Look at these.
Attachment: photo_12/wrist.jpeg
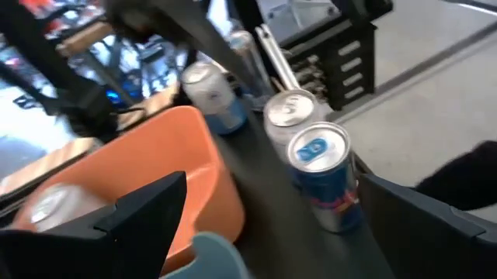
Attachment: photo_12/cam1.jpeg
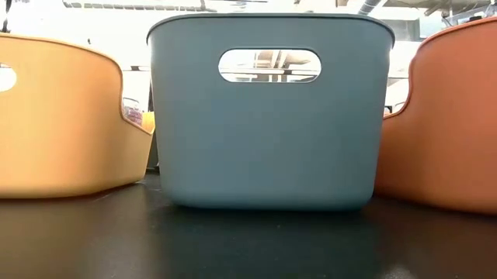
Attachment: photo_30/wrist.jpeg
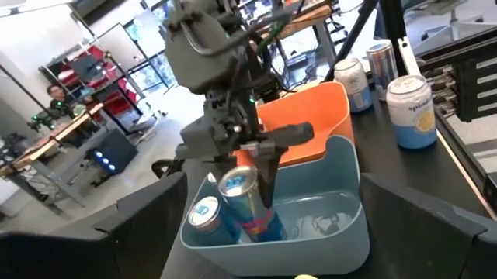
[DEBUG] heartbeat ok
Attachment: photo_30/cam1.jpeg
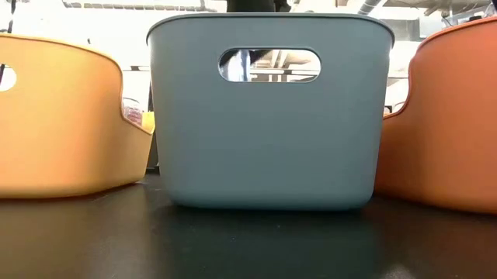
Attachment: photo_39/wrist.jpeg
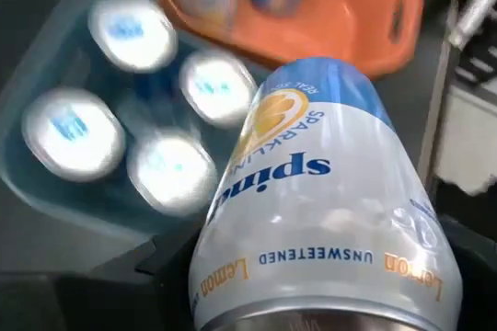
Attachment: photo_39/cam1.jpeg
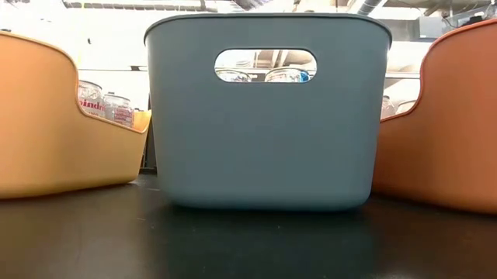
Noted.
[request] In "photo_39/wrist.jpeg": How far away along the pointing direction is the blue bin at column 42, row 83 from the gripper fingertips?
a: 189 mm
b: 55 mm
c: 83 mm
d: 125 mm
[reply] d
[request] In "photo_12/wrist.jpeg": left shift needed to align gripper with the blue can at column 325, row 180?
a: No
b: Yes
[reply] a
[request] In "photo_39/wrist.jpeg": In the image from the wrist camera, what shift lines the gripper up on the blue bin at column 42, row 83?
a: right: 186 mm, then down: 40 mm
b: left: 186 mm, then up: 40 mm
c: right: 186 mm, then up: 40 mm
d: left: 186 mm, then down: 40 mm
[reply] b
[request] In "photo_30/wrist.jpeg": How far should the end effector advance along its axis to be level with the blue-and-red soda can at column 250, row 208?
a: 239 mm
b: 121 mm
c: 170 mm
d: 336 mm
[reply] c
